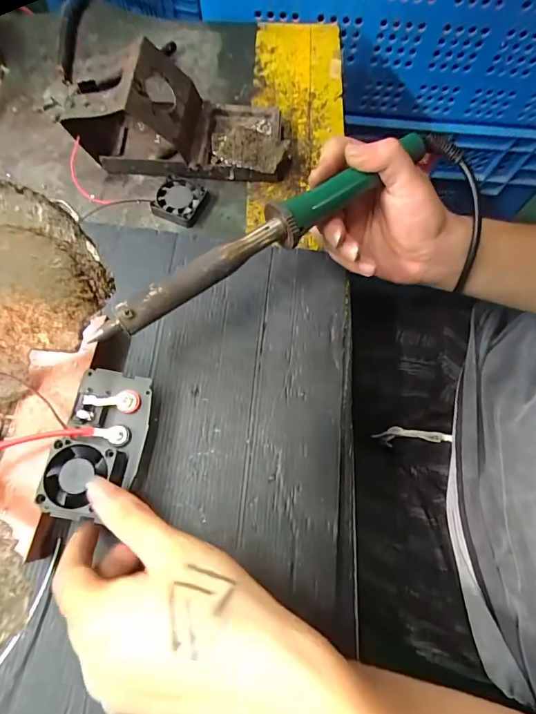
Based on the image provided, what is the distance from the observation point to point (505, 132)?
581 mm

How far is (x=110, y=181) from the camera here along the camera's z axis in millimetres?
374

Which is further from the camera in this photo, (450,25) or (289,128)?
(450,25)

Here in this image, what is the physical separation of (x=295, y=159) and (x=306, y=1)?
9.26 inches

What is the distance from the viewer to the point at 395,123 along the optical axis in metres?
0.584

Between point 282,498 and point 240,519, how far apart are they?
32 mm

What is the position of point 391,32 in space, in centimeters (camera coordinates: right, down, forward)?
(14.4, -38.0, 47.4)

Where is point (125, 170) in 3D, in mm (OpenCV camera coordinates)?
(-130, -170, 369)

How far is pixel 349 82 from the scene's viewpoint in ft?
1.722

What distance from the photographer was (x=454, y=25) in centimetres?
46.7

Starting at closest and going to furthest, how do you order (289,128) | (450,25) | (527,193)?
(289,128)
(450,25)
(527,193)

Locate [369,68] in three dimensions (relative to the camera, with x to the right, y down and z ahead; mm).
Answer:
(129, -370, 518)

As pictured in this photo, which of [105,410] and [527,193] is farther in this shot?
[527,193]

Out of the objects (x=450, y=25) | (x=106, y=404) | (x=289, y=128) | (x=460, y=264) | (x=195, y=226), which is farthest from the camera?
(x=450, y=25)

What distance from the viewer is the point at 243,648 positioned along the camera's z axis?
7.11 inches

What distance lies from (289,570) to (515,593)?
0.600ft

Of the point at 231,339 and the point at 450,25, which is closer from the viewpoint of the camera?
the point at 231,339

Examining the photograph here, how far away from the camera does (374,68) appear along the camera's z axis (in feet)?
1.702

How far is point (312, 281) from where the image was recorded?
340mm

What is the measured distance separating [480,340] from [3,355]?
0.426 m

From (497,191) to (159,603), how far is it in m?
0.766

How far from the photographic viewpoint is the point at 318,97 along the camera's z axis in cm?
40.8

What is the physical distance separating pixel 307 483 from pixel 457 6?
1.778 ft
